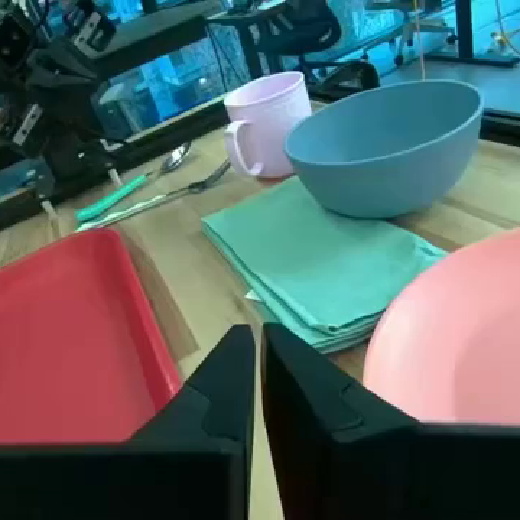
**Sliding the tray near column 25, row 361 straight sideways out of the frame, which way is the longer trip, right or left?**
Right

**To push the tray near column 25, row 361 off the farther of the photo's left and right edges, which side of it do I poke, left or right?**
Left

